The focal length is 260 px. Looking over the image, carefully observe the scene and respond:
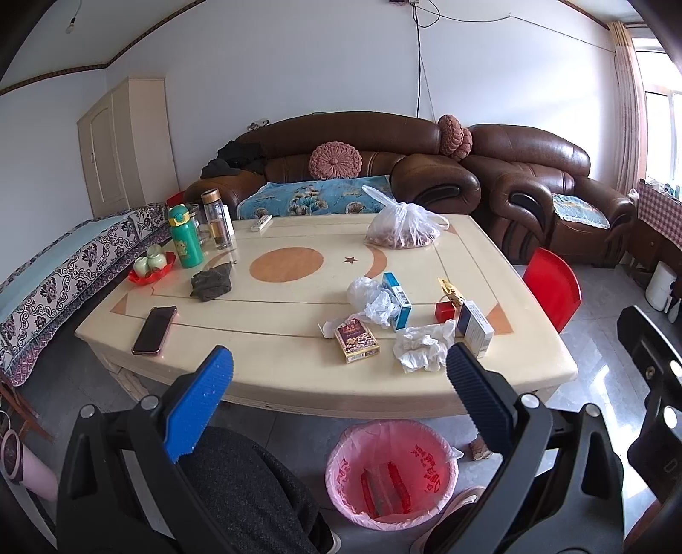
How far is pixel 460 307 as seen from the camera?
461 millimetres

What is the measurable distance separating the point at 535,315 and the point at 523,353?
0.420 ft

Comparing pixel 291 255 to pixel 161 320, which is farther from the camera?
pixel 291 255

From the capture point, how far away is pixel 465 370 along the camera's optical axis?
0.095 meters

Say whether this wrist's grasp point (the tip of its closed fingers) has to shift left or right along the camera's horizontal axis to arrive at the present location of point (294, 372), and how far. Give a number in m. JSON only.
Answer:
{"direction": "left", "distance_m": 0.076}

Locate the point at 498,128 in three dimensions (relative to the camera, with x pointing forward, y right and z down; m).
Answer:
(1.574, 1.251, -1.165)

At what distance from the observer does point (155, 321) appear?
49.4 cm

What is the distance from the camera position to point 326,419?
2.522 feet

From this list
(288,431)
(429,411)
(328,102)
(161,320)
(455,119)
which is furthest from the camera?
(328,102)

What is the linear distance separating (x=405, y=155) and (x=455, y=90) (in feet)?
2.692

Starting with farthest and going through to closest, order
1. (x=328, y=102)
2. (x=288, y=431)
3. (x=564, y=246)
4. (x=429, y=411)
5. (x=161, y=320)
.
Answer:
1. (x=328, y=102)
2. (x=564, y=246)
3. (x=288, y=431)
4. (x=161, y=320)
5. (x=429, y=411)

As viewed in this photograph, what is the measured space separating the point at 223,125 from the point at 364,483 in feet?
8.991

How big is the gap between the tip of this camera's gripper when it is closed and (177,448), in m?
0.092

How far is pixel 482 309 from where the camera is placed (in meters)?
0.491

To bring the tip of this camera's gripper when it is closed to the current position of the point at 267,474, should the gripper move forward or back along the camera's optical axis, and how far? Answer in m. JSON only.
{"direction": "forward", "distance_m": 0.136}

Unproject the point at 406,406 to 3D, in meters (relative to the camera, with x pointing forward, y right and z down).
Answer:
(0.364, 0.101, 0.206)

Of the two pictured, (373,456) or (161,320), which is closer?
(161,320)

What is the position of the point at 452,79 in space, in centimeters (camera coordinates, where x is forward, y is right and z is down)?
(157.3, 92.4, -161.2)

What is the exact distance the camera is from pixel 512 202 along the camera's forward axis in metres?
1.235

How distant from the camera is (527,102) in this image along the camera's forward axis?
149.2 centimetres

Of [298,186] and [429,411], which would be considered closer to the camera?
[429,411]

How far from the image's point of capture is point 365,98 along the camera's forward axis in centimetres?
178.8

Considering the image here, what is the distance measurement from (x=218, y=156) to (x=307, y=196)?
0.945 m

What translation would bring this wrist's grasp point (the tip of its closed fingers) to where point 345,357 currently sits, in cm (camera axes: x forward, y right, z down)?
(27.5, 0.7, 9.9)

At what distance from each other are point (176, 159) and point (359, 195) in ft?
7.403

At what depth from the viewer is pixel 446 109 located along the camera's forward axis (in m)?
1.730

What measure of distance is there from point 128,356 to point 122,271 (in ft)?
4.649
